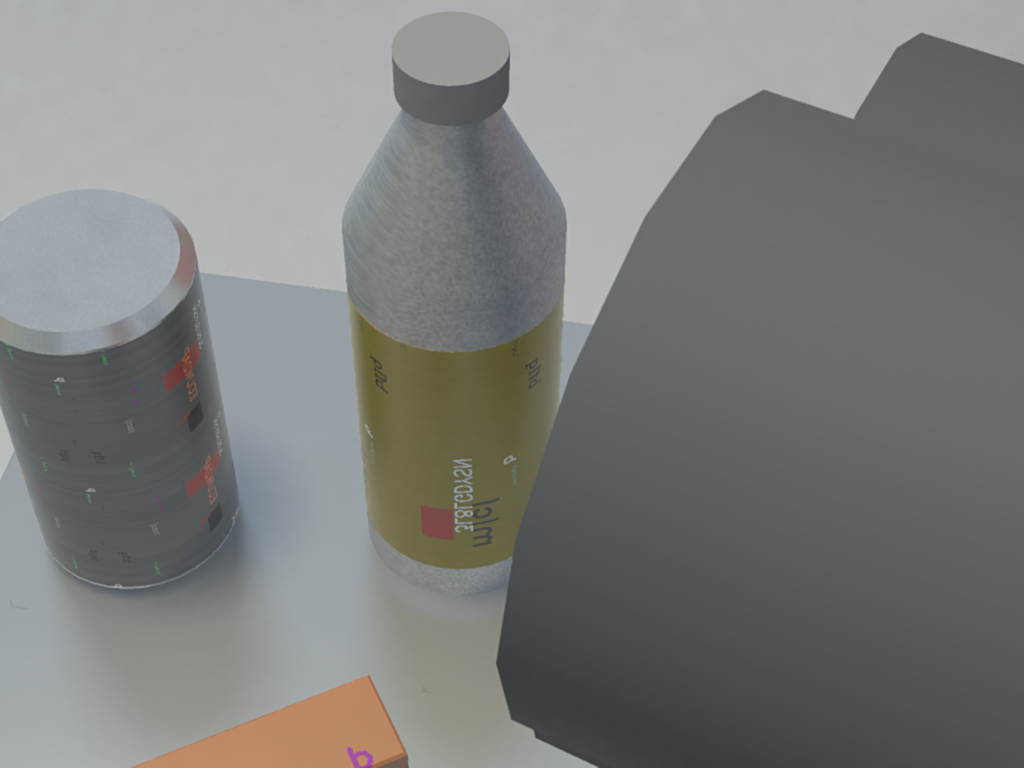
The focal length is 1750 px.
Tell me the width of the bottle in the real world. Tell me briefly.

The bottle has a width of 61 mm.

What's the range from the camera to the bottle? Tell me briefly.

Relative to the camera, the bottle sits at a depth of 471 mm.

